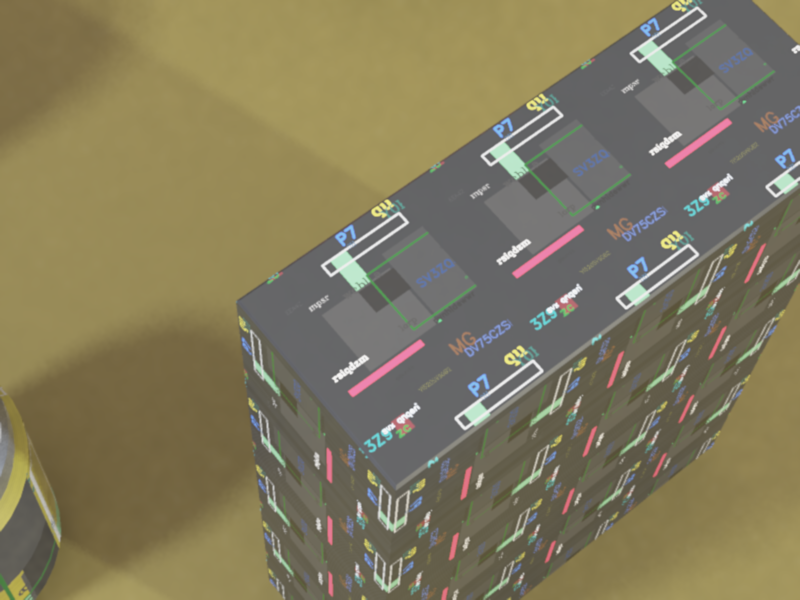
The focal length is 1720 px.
What distance separates the point at <113, 207> from the camera? Measure in mm.

about 686 mm

How far is it from the point at <415, 222> over to the point at <583, 509>? Measure in mm.

about 178 mm

What's the distance from my viewpoint to the point at <41, 575>? Measure in mm.

about 602 mm

Tell me the distance between the point at <113, 207> and the point at <20, 517>. Measure in mm.

about 169 mm

Measure the straight-line distance from the point at <41, 575> to the point at <479, 415>. Measure in mm.

about 254 mm

